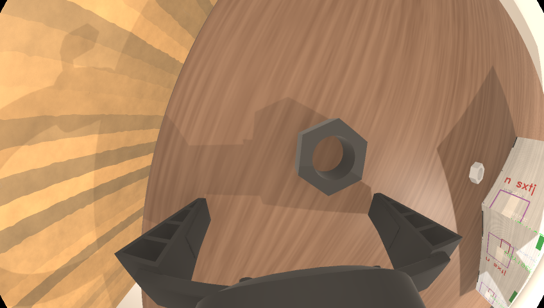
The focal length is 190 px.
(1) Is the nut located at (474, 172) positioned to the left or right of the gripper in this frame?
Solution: The answer is right.
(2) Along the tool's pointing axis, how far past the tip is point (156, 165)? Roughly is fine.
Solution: 1 centimetre more.
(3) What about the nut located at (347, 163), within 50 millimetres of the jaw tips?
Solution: yep
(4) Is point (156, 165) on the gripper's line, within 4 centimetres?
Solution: nope
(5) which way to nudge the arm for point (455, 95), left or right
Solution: For point (455, 95), it's right.
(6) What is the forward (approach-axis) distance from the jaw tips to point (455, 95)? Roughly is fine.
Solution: 2 centimetres along the approach axis.
